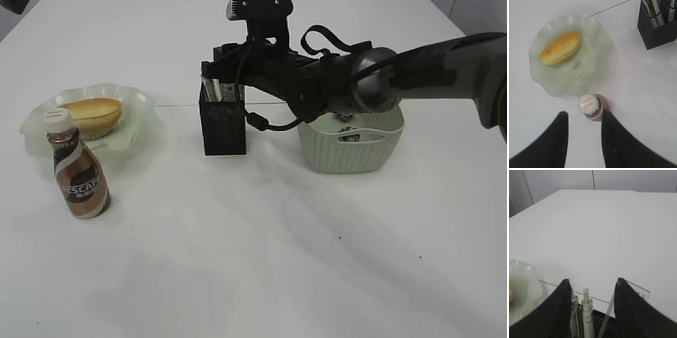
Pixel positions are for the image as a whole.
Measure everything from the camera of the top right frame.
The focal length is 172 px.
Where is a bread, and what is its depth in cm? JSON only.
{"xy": [561, 47], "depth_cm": 42.8}
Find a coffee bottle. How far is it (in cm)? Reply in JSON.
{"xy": [591, 106], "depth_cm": 27.5}
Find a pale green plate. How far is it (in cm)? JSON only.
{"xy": [547, 78], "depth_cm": 44.7}
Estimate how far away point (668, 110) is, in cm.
39.7
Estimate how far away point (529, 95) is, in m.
0.490
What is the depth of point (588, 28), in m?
0.456
